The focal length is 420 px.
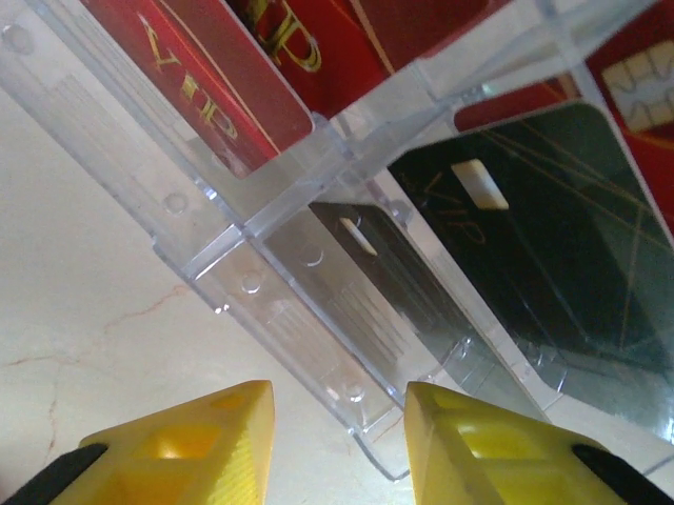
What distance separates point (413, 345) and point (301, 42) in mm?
126

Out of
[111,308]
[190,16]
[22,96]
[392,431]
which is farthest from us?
[392,431]

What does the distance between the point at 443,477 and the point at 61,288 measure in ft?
0.432

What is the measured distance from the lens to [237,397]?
8.2 cm

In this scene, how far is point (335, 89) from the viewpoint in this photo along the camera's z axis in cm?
7.3

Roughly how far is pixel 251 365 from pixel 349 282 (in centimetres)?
4.8

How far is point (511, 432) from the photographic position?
0.071 meters

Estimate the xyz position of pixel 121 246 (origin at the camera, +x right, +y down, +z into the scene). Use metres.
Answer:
(-0.071, -0.002, 0.136)

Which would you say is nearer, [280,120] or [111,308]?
[280,120]

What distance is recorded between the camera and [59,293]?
137 mm

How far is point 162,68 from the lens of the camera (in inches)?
3.60

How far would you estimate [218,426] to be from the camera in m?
0.071

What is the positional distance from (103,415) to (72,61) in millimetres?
120

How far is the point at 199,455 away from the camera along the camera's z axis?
0.074 metres

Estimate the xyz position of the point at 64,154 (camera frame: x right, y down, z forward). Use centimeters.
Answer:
(-8.3, -3.0, 12.6)

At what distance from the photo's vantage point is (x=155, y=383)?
0.150 meters

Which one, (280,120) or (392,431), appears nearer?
(280,120)
